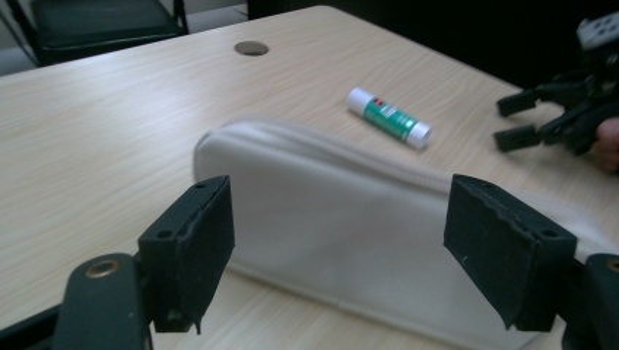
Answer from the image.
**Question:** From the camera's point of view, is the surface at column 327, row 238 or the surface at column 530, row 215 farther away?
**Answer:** surface at column 327, row 238

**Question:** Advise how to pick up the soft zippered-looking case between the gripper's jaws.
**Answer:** Close the jaws gently around its sides, since it looks soft and may give when squeezed.

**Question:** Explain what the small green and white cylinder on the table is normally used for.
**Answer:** It looks like a glue stick, which is normally used for sticking paper together.

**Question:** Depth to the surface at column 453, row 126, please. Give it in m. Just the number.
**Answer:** 0.376

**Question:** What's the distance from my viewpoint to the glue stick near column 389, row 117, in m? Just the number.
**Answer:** 0.335

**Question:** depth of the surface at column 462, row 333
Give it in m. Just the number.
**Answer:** 0.201

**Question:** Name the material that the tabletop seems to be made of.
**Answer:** Light wood or wood laminate

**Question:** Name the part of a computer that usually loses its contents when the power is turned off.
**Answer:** RAM (main memory)

